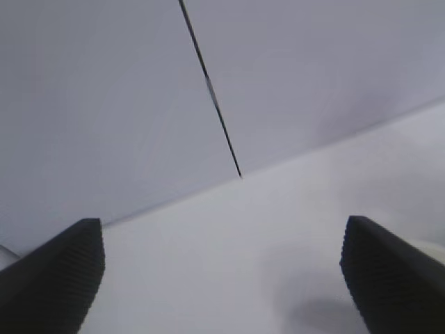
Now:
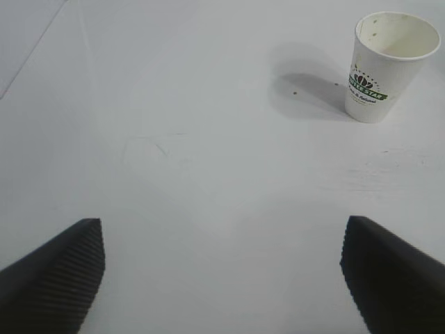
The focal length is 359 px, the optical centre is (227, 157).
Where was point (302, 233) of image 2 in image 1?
out of view
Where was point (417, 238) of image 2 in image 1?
out of view
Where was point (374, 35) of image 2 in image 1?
hidden
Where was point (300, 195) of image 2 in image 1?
out of view
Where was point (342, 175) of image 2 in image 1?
out of view
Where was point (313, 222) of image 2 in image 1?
out of view
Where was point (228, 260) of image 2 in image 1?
out of view
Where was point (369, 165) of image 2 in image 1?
out of view
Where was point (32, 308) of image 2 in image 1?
on the gripper
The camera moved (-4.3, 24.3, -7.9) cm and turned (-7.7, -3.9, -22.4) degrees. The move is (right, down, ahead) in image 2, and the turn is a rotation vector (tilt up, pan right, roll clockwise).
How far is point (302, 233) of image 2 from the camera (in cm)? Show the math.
Same point in image 1: out of view, so can't triangulate
Depth ≈ 37.8 cm
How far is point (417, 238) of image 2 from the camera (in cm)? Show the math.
Same point in image 1: out of view, so can't triangulate
Depth ≈ 37.1 cm
